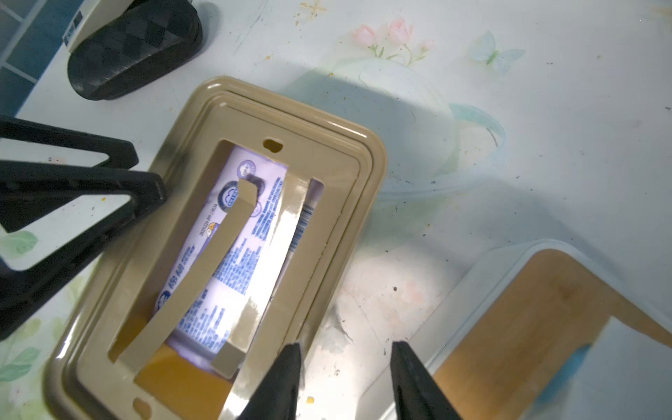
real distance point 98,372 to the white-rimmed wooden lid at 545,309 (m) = 0.259
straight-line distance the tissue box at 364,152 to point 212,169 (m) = 0.104
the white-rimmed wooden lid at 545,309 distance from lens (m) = 0.129
